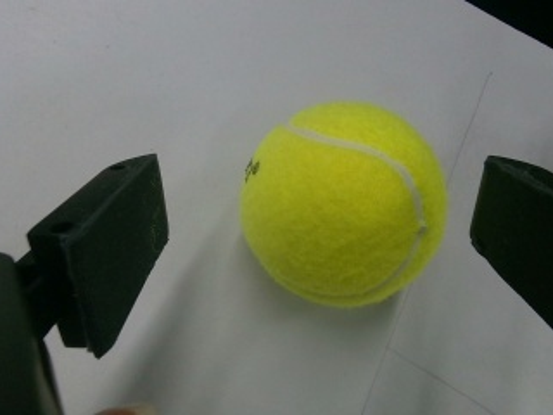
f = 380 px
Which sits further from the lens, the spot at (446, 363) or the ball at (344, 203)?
the spot at (446, 363)

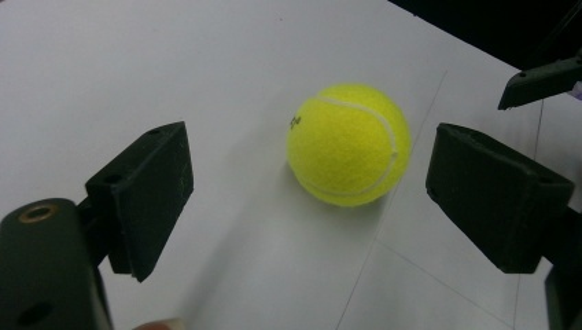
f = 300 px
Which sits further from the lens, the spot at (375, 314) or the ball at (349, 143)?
the spot at (375, 314)

